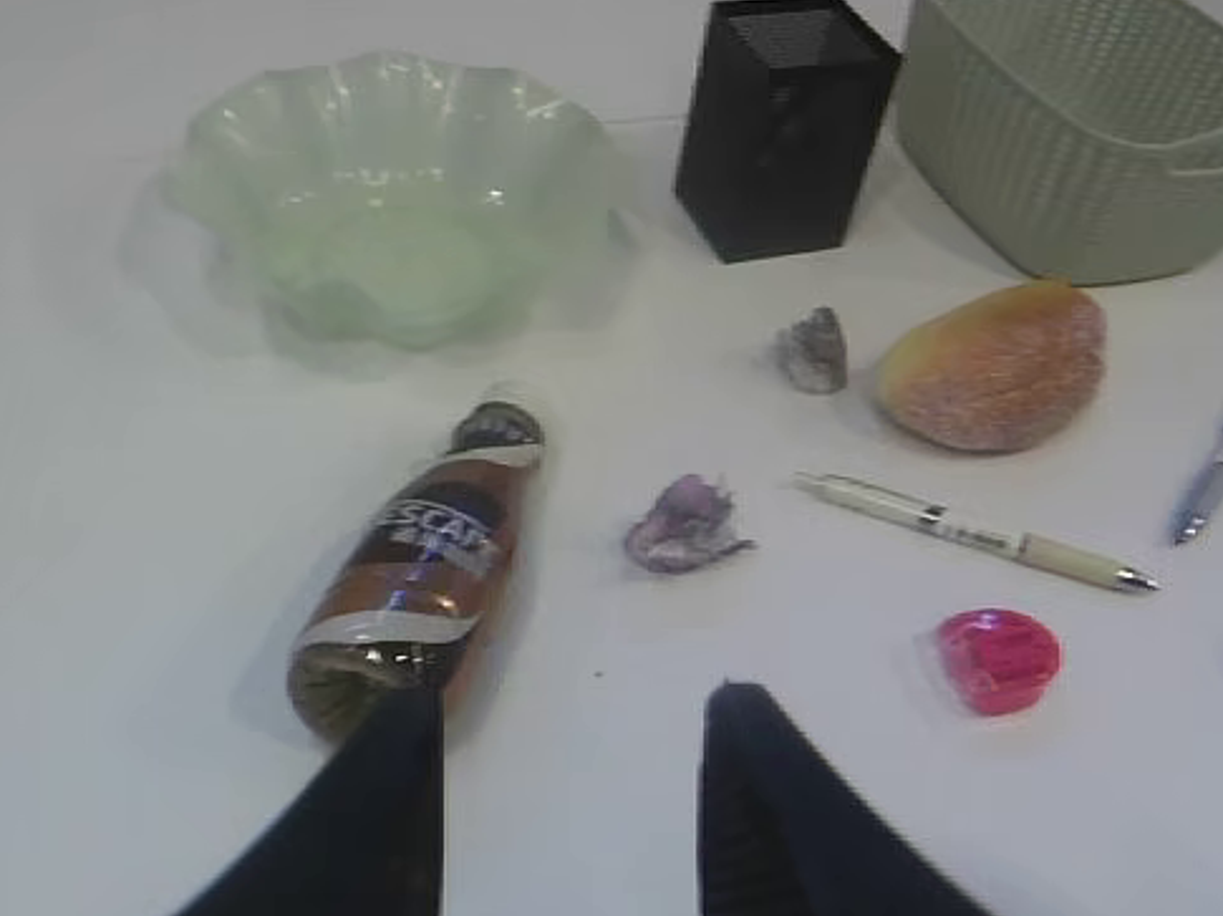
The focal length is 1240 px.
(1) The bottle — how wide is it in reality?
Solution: I'd say 51 millimetres.
